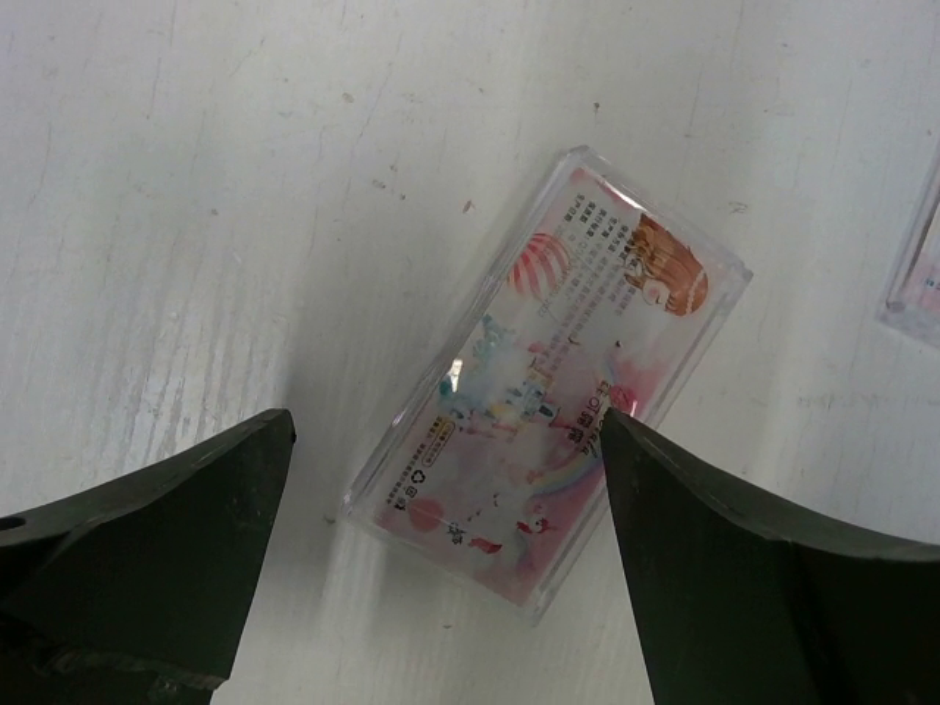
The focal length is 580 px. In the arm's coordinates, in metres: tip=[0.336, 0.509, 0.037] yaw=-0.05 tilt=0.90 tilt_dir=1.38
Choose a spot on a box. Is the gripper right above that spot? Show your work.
Box: at (602, 301)
Spot straight below the gripper: (441, 420)
Offset right in the picture ≈ 0.045 m
Offset up in the picture ≈ 0.033 m
Picture right, in the arm's axes = (cos(yaw), sin(yaw)) = (cos(-0.05), sin(-0.05)) = (0.999, -0.050)
Picture up, in the arm's axes = (-sin(yaw), cos(yaw)) = (0.050, 0.999)
Move = offset right × picture right + offset up × picture up = 0.045 × (0.999, -0.050) + 0.033 × (0.050, 0.999) = (0.047, 0.031) m
New position = tip + move = (0.336, 0.509) + (0.047, 0.031) = (0.383, 0.540) m
Distance to move = √(0.047² + 0.031²) = 0.056 m
Lined up (within 0.02 m)? 0.056 ≥ 0.02, so no
